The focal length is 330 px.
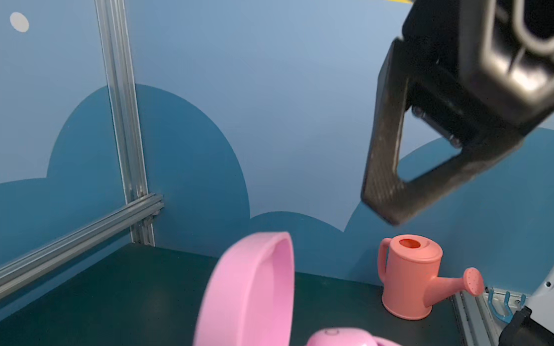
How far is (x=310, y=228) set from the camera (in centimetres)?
69.1

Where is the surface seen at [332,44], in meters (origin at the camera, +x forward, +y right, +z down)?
(0.592, 0.101, -0.205)

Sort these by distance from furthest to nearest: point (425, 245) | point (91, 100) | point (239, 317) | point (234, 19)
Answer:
point (91, 100)
point (234, 19)
point (425, 245)
point (239, 317)

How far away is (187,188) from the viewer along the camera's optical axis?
753 mm

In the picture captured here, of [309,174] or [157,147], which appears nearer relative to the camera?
[309,174]

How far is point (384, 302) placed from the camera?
1.859 ft

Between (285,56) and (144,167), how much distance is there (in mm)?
368

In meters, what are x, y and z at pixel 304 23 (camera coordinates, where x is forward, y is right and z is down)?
(0.599, 0.053, -0.236)

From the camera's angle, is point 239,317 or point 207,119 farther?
point 207,119

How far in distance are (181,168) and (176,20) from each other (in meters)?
0.257

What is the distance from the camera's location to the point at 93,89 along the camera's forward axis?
68.4 centimetres

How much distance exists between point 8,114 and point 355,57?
517 mm

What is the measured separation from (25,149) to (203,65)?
0.961 ft

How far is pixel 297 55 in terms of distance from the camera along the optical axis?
0.616 metres

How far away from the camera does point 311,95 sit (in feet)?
2.049

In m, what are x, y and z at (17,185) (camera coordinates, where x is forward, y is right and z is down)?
(0.584, -0.370, 0.021)

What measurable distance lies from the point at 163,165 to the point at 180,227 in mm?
131

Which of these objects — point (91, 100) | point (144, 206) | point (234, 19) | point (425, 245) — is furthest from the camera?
point (144, 206)

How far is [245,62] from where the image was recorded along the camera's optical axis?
0.649m

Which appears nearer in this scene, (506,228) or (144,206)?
(506,228)

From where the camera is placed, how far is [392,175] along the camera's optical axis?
0.365 ft

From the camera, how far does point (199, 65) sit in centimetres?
67.6

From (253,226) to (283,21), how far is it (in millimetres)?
377
